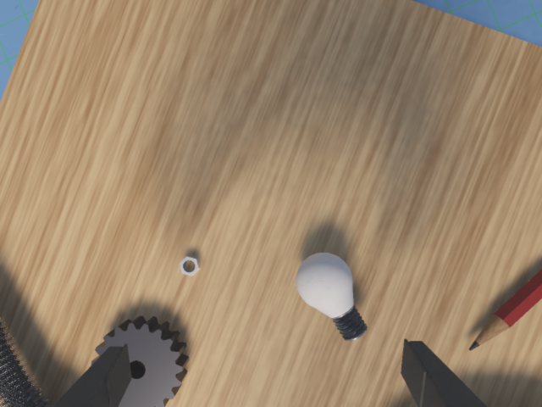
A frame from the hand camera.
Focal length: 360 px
Query: Operator question: how far should I jog the arm left/right and up/down to center on the nut? Use a full sentence.
Result: The horizontal and vertical correction to target the nut is 0.045 m to the left and 0.010 m up.
Query: how far is the bulb off the gripper line vertically in the hand cam
Use a full sentence.
Result: In the wrist camera image, the vertical offset of the bulb from the gripper's pointing line is 0.012 m up.
Query: How much more must the gripper move forward for its fingers to be level with the bulb? Use a full sentence.
Result: To be level with the bulb, the gripper must still advance 0.030 m.
Query: How far away is the gear from the hand's fingertips? Use a full sentence.
Result: The gap from the gripper tips to the gear is around 0.077 m.
Query: How far must the end effector move forward until its tips are level with the nut? Use a full sentence.
Result: In the gripper's forward direction, the gap from the tips to the nut measures 0.061 m.
